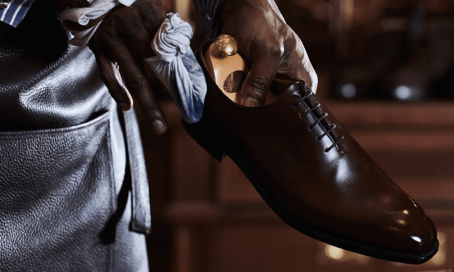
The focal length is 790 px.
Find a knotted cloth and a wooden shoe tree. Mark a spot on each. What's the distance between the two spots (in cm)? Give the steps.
Knotted cloth: pixel (179, 66), depth ≈ 73.8 cm
Wooden shoe tree: pixel (229, 67), depth ≈ 81.0 cm
Difference in the image plane ≈ 4.7 cm
Depth difference = 81.0 − 73.8 = 7.2 cm
Straight-line distance = √(difference in the image plane² + depth difference²) = √(4.7² + 7.2²) = 8.6 cm
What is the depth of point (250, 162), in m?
0.816
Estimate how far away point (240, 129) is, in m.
0.807
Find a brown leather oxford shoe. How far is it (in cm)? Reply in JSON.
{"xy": [315, 173], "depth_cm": 79.5}
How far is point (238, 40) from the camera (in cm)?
80.7
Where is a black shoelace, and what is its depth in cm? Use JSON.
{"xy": [318, 120], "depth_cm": 81.5}
